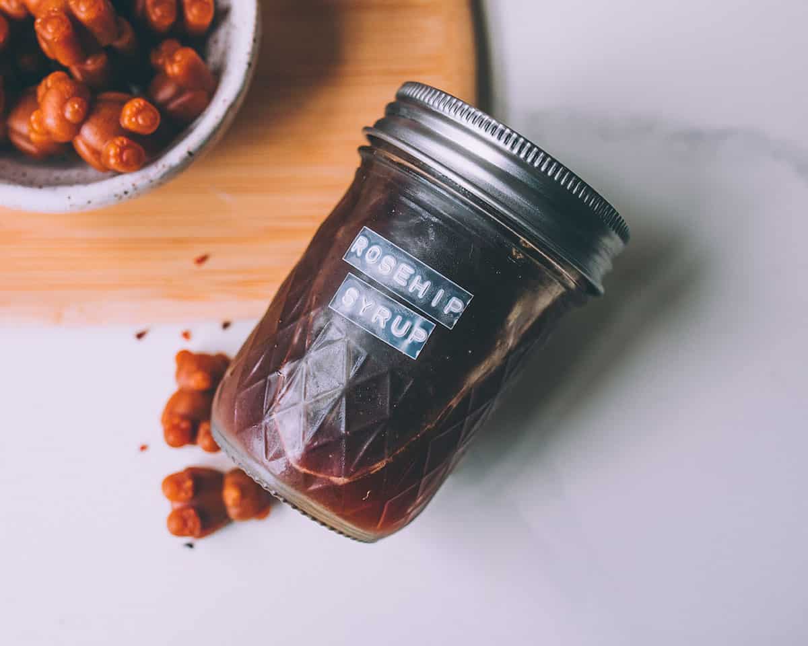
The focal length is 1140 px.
- Can u tell how long the jar base is
- approx. 0.057 m
- Compared to 0.03 m, is the glass mason jar wider?
- yep
- Grasp planning: width of the embossed label tape at (409, 277)?
- approx. 0.011 m
- What does the glass mason jar measure lengthwise?
- approx. 0.119 m
